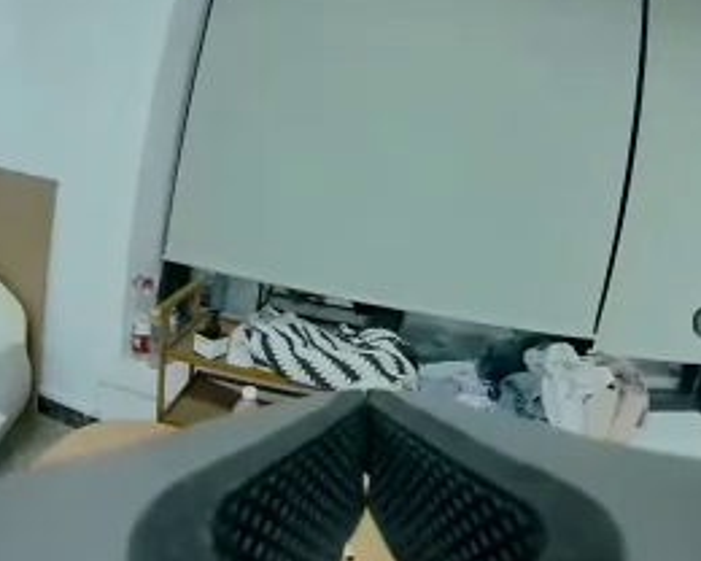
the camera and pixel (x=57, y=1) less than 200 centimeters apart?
Yes.
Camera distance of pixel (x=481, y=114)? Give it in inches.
54.5 inches.
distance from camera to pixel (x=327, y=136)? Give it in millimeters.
1435 millimeters.
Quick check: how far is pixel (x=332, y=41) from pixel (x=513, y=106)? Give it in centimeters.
73.6 centimeters.
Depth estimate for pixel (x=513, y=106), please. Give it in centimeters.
137.1 centimeters.
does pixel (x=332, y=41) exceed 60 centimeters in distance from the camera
Yes.
